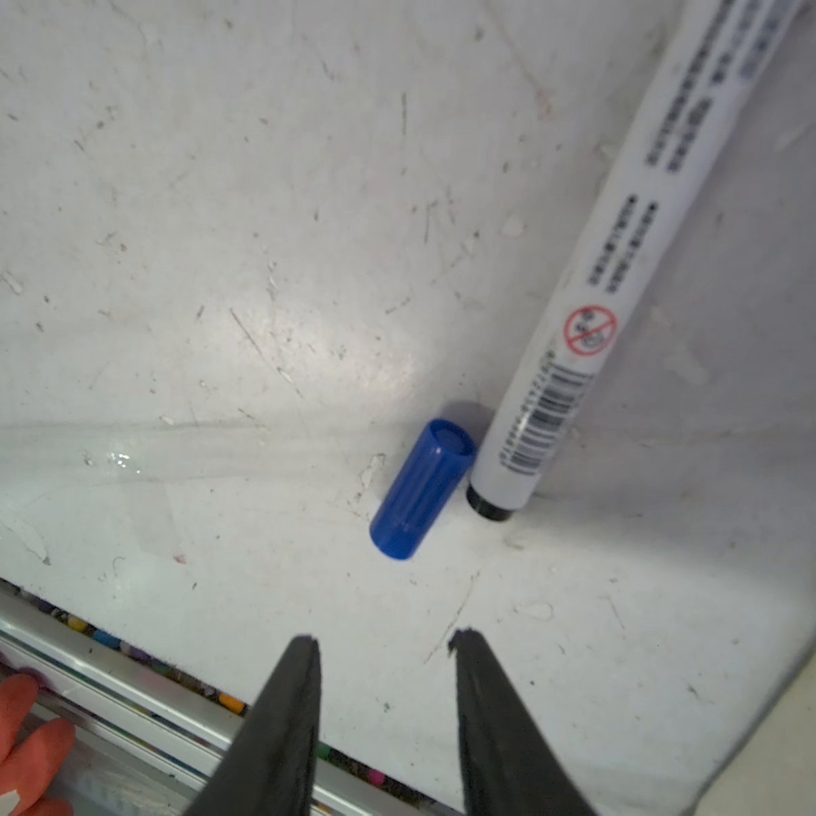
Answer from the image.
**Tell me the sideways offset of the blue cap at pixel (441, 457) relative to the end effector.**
right: 1.3 cm

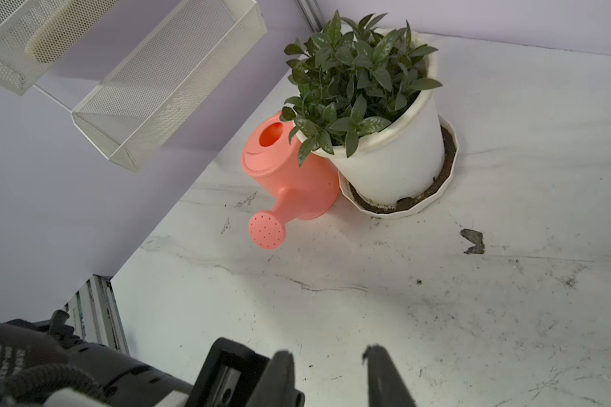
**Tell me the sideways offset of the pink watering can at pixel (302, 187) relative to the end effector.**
left: 3.5 cm

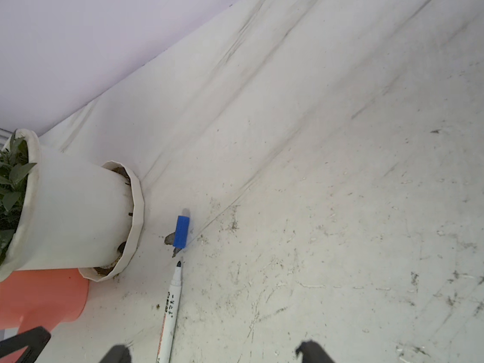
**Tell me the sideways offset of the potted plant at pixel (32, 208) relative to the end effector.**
left: 17.9 cm

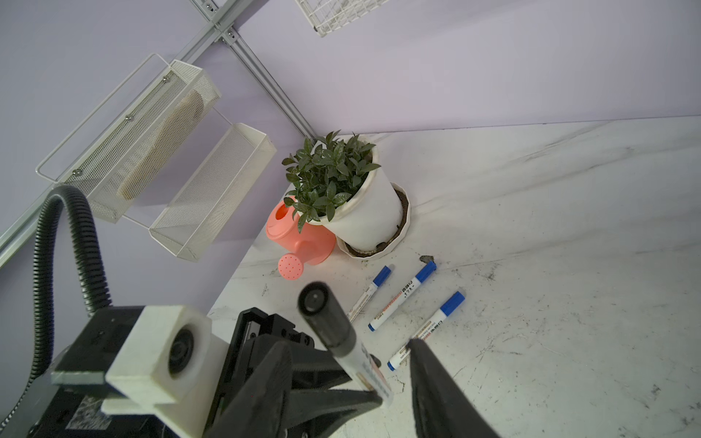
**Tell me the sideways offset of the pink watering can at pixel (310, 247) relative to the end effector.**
left: 7.2 cm

